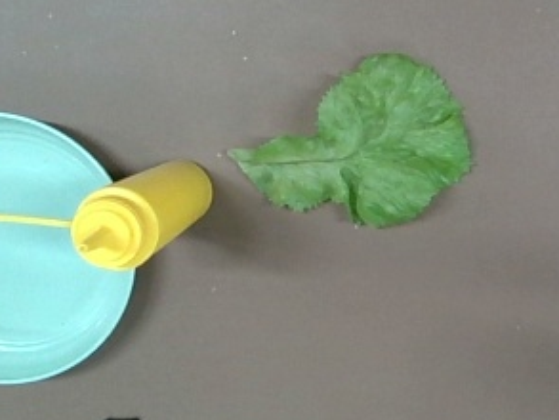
From the camera's point of view, is the point at 544,359 more than 97 cm away? True or false?
false
depth from camera for the point at 413,415
57 cm
Estimate how far from the lens the point at 428,277 is.
55 cm
What's the depth of the point at 166,401 in this frame?
60 cm
The point at 290,405 is less than 100 cm from camera, true? True or false?
true
